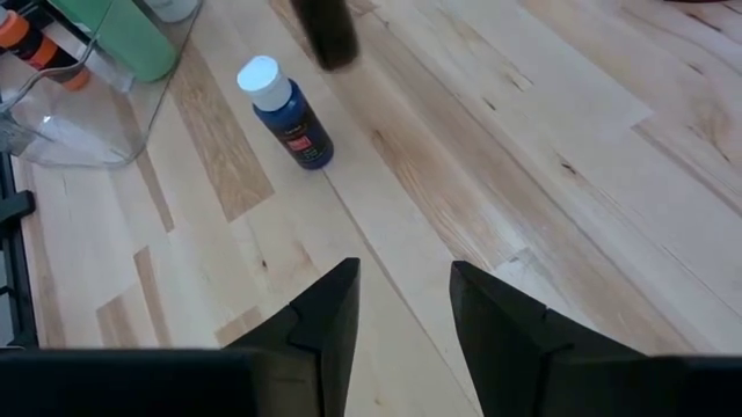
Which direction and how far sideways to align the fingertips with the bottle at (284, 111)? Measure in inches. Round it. Looks like 3 in to the left.
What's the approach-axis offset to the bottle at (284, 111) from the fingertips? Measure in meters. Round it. It's 0.15 m.
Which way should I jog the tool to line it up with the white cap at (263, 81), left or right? For the white cap at (263, 81), it's left.
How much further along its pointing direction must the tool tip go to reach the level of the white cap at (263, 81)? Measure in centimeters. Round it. Close to 14 cm.
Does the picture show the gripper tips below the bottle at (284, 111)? Yes.
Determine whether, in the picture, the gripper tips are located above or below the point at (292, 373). In the picture, the gripper tips are above the point at (292, 373).
